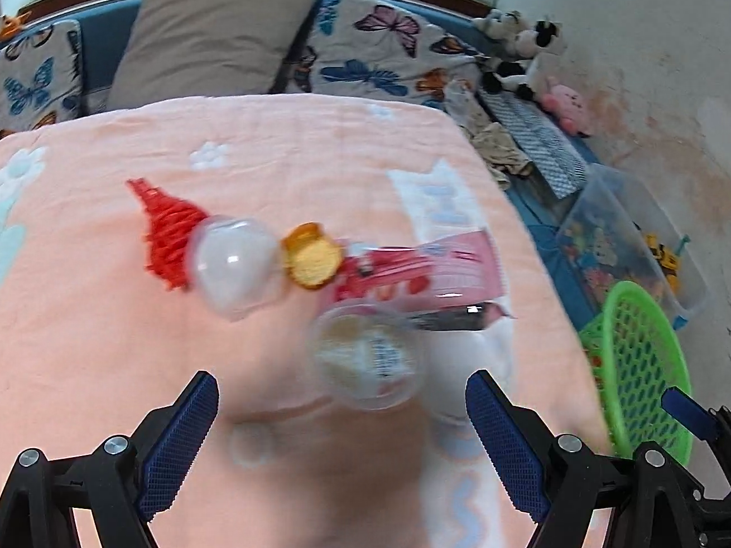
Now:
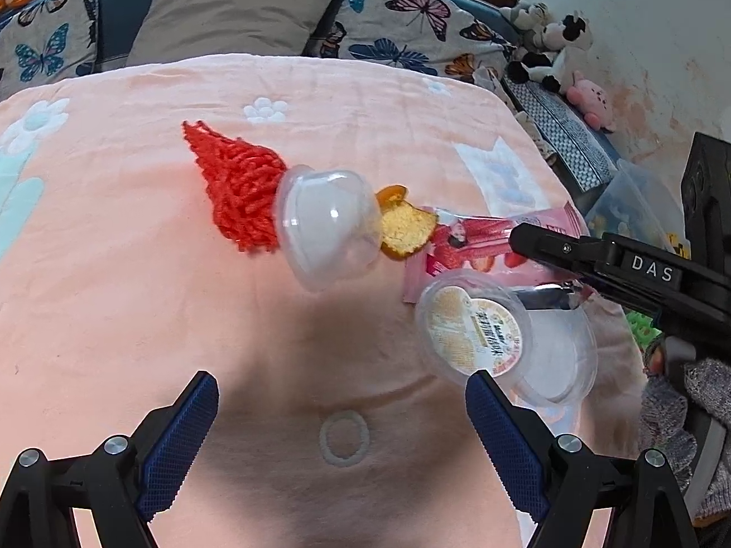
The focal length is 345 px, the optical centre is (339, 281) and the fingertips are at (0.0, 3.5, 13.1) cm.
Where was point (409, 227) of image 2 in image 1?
[325, 259]
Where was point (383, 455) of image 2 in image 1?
[285, 462]
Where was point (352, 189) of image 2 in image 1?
[254, 235]
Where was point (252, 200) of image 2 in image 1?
[174, 249]
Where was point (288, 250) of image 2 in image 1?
[203, 290]
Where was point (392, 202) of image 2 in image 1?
[303, 239]
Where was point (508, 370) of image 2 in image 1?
[395, 392]
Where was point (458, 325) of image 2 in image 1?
[350, 349]
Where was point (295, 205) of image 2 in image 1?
[205, 253]
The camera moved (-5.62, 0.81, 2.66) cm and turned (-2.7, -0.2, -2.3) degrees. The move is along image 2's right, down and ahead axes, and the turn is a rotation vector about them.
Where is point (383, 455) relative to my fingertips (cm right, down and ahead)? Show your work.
Same point in image 1: (285, 462)
Lens distortion: too large to triangulate
Depth ~ 15.4 cm
Right of the camera ~ 2.2 cm
Down from the camera ~ 8.6 cm
Offset = (right, down, depth) - fingertips = (2.2, 8.6, 15.4) - (0.0, 3.5, 13.1) = (2.2, 5.1, 2.3) cm
Between the fingers? no
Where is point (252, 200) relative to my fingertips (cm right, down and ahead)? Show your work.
Same point in image 1: (174, 249)
Lens distortion: too large to triangulate
Depth ~ 16.3 cm
Right of the camera ~ -4.3 cm
Down from the camera ~ -4.0 cm
Offset = (right, down, depth) - fingertips = (-4.3, -4.0, 16.3) - (0.0, 3.5, 13.1) = (-4.3, -7.5, 3.2) cm
Between the fingers? no
